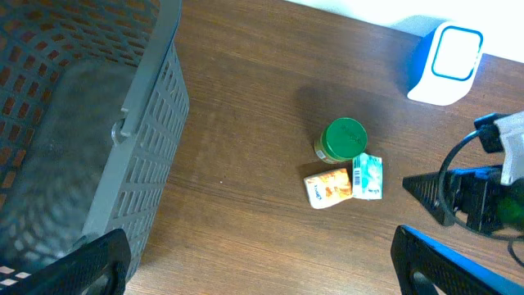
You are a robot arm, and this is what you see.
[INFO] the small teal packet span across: 5 cm
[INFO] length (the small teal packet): 8 cm
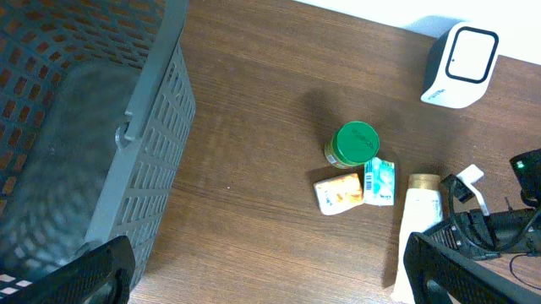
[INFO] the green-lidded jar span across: 6 cm
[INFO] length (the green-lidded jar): 9 cm
